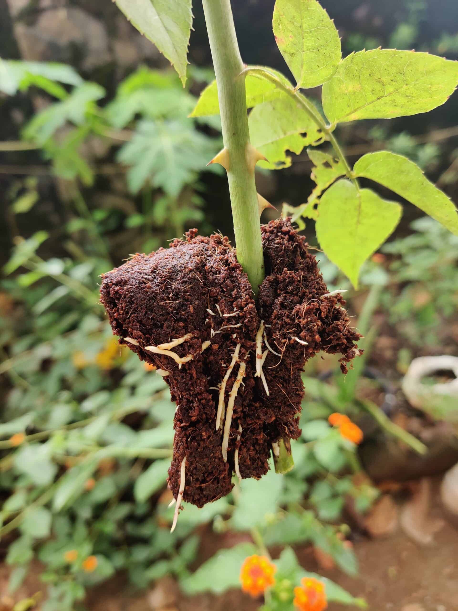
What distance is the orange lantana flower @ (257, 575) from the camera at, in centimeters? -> 29.5 centimetres
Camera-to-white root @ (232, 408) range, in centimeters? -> 14.3 centimetres
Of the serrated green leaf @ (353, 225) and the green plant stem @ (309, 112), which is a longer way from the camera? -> the serrated green leaf
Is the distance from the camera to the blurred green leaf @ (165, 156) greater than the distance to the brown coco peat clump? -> yes
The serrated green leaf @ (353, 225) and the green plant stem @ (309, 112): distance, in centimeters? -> 4.0 centimetres
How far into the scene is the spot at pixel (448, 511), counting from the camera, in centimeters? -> 47.7 centimetres
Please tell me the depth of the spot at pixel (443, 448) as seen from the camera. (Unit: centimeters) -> 51.3 centimetres
